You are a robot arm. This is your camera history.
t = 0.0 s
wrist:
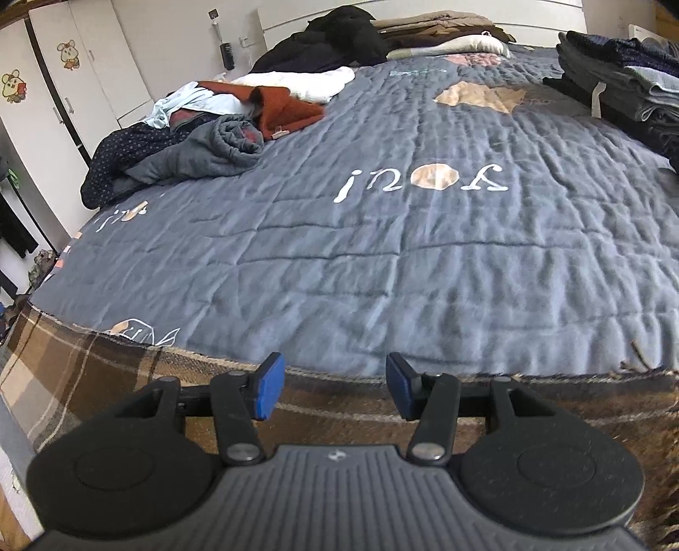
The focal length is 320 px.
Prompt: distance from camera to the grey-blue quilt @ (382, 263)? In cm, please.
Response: 26.9

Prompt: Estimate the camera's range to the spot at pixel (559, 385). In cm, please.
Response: 14.5

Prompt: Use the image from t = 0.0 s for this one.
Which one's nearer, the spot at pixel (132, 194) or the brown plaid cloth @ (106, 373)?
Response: brown plaid cloth @ (106, 373)

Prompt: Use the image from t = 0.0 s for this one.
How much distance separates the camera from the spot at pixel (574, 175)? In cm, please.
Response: 28.9

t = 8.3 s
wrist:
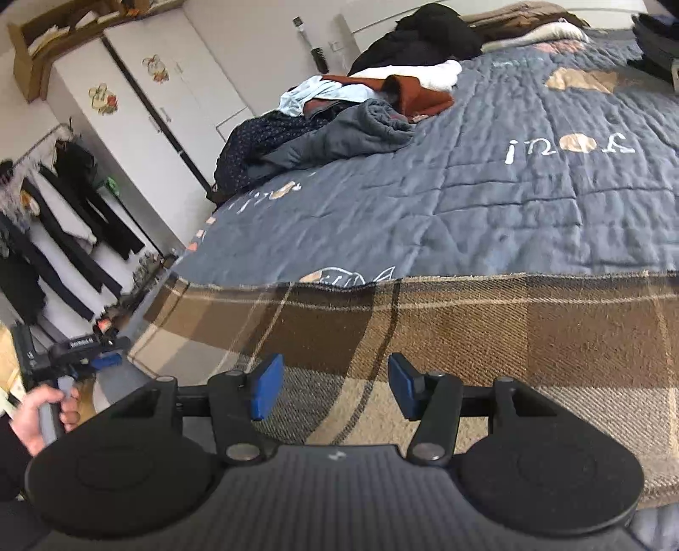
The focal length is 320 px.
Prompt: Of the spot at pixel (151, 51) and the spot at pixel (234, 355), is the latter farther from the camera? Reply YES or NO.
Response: NO

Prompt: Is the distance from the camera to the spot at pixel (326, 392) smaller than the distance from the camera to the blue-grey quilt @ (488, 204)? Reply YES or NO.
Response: YES

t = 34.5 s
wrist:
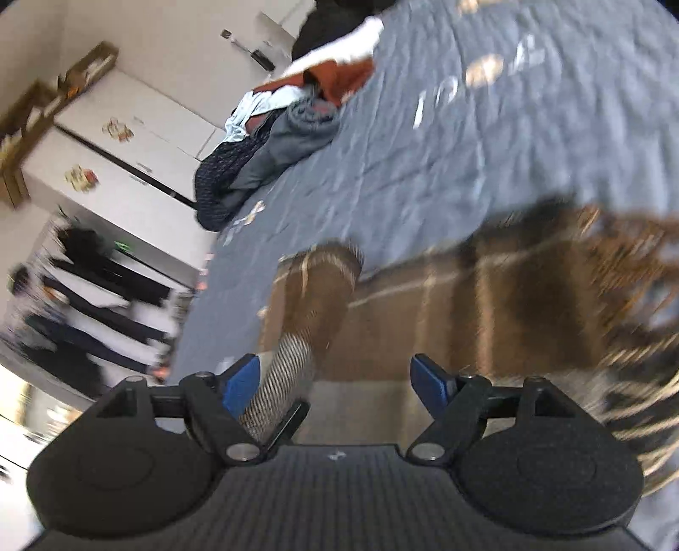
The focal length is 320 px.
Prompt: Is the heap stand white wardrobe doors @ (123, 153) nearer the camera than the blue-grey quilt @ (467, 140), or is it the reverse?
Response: blue-grey quilt

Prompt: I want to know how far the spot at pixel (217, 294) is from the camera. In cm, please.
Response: 65.3

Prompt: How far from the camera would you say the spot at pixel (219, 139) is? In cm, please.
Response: 225.3

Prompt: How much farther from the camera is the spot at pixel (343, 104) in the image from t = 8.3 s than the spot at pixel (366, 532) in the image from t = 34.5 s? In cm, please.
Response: 60.3

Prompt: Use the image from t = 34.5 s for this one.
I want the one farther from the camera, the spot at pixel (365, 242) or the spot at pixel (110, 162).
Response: spot at pixel (110, 162)

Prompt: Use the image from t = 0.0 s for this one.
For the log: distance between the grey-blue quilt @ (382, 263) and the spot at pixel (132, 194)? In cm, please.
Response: 64.6

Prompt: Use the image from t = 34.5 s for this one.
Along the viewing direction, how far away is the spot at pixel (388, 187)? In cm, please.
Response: 33.9

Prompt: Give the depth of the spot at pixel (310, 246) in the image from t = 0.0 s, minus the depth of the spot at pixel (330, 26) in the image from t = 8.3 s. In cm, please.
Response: -115.7

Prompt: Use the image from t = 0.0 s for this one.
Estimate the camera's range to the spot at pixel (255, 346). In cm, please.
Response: 23.8

